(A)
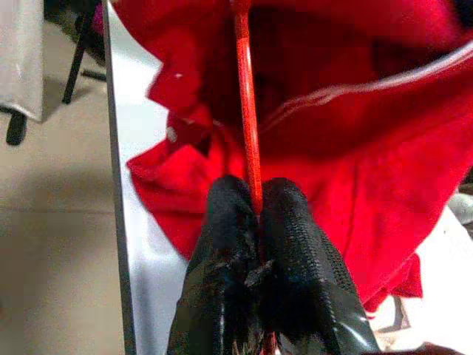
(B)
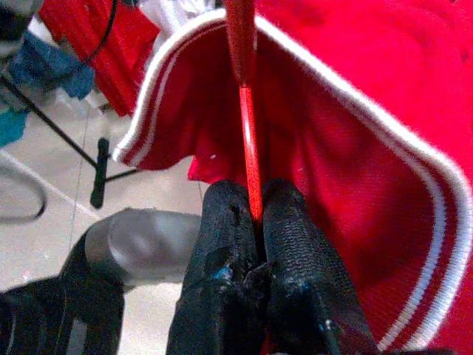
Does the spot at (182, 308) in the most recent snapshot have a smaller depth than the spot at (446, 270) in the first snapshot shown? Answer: yes
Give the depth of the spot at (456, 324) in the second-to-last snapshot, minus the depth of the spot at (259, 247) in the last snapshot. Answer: 19.3 cm
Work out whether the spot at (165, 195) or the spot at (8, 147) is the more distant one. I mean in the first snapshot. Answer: the spot at (8, 147)
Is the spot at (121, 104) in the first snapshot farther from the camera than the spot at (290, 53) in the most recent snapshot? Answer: yes
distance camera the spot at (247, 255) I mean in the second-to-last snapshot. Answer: 6.2 cm
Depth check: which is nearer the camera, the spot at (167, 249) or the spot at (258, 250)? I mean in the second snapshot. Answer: the spot at (258, 250)
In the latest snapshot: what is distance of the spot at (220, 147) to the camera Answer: 15.2 cm
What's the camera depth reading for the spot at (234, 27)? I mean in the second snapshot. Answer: 7.5 cm
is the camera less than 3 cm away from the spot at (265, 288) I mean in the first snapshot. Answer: no
